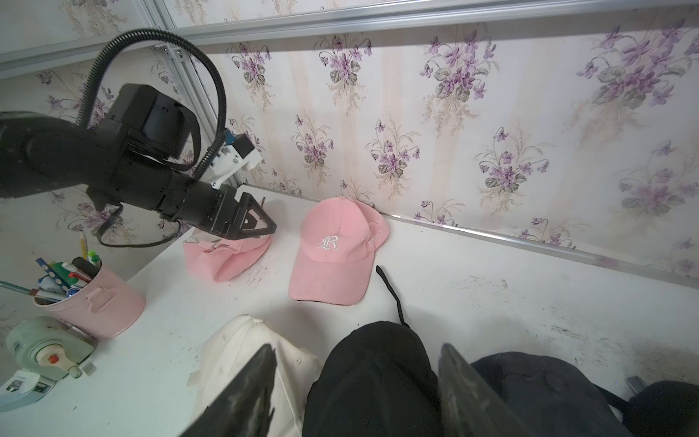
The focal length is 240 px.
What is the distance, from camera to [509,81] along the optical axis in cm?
40.3

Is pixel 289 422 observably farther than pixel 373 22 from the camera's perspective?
No

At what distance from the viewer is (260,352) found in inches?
3.41

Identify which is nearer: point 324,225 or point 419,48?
point 419,48

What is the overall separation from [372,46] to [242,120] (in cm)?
41.6

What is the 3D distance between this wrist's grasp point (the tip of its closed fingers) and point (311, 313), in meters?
0.38

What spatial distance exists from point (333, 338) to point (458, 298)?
23.0 cm

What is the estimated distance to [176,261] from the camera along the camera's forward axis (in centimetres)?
58.0

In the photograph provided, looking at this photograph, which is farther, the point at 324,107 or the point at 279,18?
the point at 324,107

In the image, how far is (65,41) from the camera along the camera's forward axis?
0.44m

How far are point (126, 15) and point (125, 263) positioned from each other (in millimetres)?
521

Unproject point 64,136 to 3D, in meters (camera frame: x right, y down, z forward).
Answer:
(-0.247, -0.065, 0.210)

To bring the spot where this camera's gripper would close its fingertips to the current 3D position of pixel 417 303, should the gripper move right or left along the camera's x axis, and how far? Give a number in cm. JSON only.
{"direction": "right", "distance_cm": 11.7}

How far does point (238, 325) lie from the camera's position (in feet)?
1.11

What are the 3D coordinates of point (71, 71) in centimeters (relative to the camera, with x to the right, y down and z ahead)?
(-54.1, -26.1, 47.0)

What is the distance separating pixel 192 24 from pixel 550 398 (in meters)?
0.87

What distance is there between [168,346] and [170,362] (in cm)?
3.1

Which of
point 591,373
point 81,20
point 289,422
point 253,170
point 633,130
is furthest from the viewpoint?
point 253,170

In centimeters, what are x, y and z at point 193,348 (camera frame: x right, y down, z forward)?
(-27.6, 21.4, 42.7)

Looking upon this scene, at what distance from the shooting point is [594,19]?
32.6cm

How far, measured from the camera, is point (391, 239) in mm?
561

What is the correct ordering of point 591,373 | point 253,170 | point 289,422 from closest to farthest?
point 289,422, point 591,373, point 253,170

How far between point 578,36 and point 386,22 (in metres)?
0.27

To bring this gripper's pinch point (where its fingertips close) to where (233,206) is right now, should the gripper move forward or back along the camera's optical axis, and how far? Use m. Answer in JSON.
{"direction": "forward", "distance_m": 0.249}

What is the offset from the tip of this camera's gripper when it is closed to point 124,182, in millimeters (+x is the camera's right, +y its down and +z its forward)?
(-243, -85, 165)

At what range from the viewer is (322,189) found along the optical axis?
709 millimetres

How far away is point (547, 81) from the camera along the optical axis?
0.38m
